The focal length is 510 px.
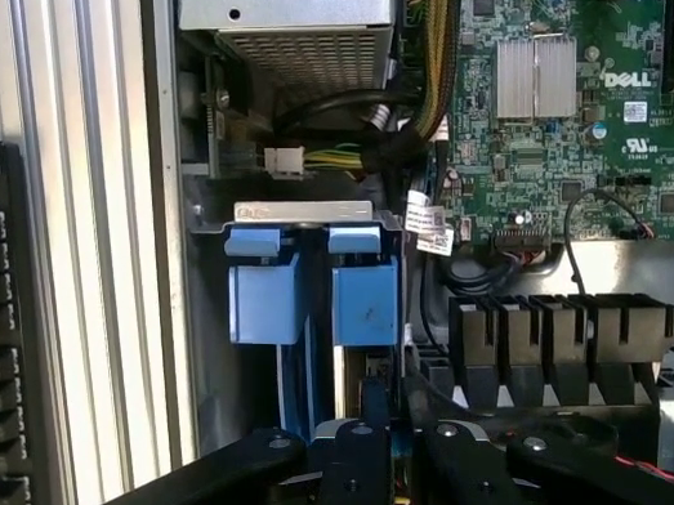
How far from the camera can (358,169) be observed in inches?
9.04

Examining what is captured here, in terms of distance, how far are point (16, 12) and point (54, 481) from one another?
31.1cm

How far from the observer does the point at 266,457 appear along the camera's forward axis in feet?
0.320

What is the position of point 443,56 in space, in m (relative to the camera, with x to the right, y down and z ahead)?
(0.045, -0.083, 0.210)

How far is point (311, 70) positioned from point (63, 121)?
0.212 meters

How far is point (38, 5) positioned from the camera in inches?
12.42

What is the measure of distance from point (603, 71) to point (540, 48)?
0.041m

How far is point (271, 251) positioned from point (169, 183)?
0.037 meters

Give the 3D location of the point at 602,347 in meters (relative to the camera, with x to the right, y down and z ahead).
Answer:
(0.121, 0.043, 0.227)

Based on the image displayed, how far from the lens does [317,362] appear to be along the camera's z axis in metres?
0.212

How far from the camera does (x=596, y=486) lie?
3.34 inches

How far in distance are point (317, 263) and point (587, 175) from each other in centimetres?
19.0

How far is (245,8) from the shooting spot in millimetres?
146

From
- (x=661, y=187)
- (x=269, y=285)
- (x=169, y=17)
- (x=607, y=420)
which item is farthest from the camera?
(x=661, y=187)

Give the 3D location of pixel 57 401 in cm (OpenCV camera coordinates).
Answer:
(-19.1, 10.1, 35.3)

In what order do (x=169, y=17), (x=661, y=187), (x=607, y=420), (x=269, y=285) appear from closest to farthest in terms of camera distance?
(x=169, y=17)
(x=269, y=285)
(x=607, y=420)
(x=661, y=187)

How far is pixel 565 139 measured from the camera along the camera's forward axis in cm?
28.7

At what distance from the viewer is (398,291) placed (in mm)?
167

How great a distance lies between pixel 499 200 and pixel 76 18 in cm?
28.4

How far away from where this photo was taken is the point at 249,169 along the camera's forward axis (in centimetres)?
18.3

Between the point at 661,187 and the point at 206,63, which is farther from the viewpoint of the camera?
the point at 661,187

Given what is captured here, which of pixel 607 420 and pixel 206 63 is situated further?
pixel 607 420

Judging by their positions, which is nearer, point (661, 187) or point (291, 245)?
point (291, 245)
